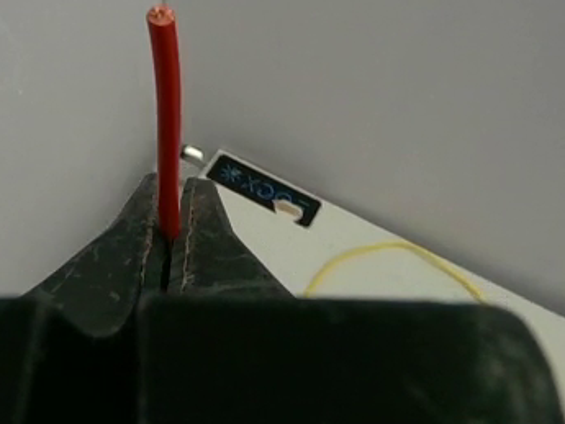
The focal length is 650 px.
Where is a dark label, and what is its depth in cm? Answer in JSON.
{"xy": [241, 179], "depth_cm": 62.3}
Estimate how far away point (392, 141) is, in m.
0.525
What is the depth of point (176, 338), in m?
0.035
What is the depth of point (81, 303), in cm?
7.8
